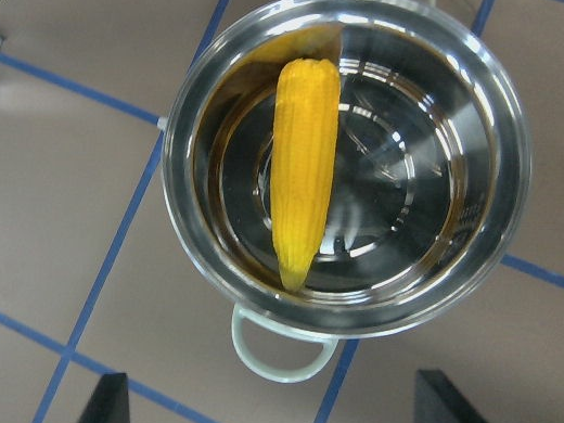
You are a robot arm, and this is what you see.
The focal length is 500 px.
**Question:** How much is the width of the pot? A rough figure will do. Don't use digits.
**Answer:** Twenty-four centimetres

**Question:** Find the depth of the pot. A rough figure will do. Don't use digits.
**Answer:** Forty centimetres

